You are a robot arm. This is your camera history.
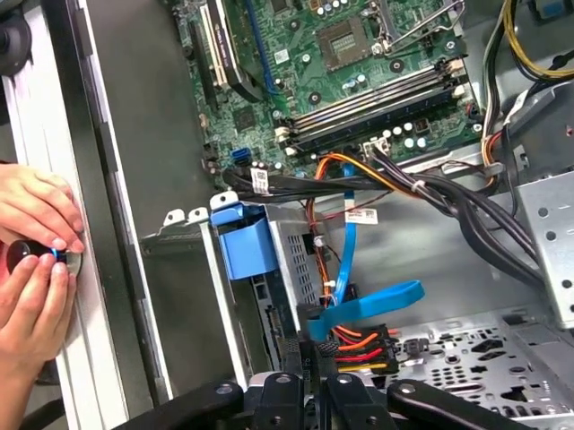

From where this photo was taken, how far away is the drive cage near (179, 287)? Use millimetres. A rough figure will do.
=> 264 mm
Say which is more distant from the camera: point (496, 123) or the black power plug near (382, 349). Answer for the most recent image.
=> point (496, 123)
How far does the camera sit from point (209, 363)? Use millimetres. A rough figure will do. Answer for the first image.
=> 264 mm
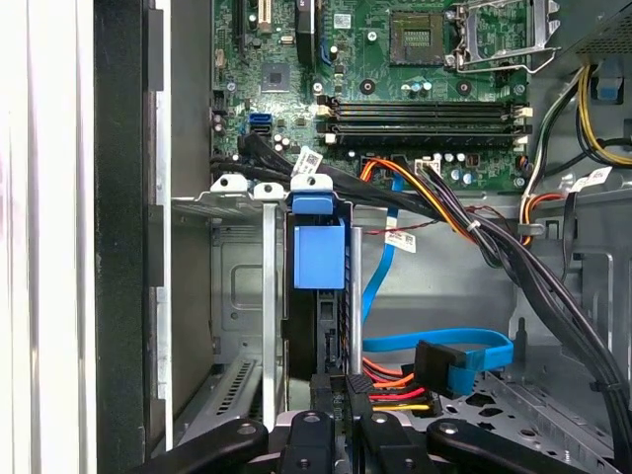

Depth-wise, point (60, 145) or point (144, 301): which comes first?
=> point (144, 301)
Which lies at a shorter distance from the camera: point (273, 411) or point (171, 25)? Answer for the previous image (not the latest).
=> point (273, 411)
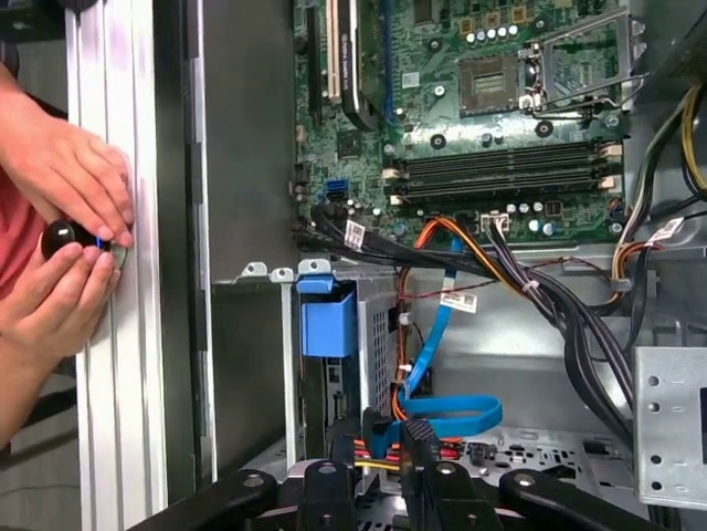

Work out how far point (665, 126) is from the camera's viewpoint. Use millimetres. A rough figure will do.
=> 279 mm
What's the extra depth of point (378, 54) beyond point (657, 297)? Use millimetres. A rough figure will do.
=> 76 mm
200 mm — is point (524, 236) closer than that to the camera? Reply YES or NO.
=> NO
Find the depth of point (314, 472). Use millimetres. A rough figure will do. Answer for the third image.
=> 114 mm
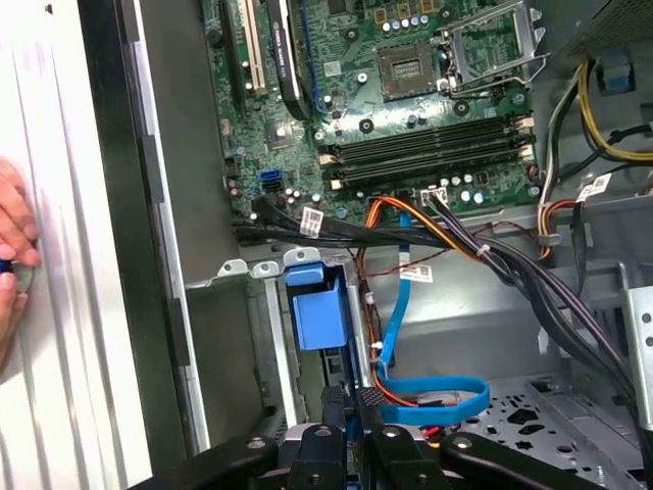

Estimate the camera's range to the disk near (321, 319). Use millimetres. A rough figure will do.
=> 190 mm
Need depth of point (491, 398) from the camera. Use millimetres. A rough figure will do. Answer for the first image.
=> 182 mm
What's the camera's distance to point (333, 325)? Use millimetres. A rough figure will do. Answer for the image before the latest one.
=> 215 mm
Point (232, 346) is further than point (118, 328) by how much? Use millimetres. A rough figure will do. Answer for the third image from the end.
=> 169 mm
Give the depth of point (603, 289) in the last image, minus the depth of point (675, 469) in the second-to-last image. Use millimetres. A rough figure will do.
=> 131 mm
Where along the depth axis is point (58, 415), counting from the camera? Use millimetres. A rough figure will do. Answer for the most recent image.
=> 384 mm
